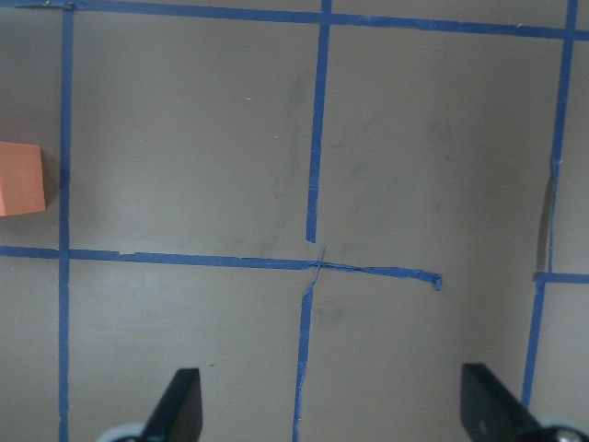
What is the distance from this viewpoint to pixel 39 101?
0.406 metres

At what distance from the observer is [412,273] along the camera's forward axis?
1.406 ft

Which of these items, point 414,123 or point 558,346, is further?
point 558,346

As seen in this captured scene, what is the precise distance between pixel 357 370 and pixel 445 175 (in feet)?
0.710

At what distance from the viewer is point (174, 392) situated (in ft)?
0.418

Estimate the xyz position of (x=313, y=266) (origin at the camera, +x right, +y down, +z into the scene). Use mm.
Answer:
(18, 44, 427)

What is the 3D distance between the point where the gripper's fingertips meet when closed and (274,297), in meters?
0.272

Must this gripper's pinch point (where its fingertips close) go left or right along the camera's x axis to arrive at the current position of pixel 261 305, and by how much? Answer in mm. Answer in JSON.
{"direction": "left", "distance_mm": 46}

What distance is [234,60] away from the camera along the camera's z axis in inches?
15.86

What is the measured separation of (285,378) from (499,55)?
1.246 ft

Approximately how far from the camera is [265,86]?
1.332ft

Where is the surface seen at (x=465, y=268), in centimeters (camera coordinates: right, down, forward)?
(17.0, 4.6, 42.9)

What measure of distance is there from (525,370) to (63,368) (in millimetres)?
477

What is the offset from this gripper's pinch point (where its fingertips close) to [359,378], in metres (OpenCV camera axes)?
(0.053, 0.104, 0.281)

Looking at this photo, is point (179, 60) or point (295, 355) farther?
point (295, 355)

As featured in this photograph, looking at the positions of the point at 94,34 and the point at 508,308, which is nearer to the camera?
the point at 94,34

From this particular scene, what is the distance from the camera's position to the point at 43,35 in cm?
39.8

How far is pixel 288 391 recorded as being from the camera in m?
0.442

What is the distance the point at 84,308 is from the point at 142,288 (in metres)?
0.063

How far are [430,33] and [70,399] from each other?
510 mm

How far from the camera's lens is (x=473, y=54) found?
404mm

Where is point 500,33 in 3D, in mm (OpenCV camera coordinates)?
(193, -179, 403)

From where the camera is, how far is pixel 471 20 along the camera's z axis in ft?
1.316

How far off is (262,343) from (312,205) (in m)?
0.150

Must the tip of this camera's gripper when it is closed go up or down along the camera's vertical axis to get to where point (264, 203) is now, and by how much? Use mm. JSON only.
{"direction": "up", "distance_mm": 76}
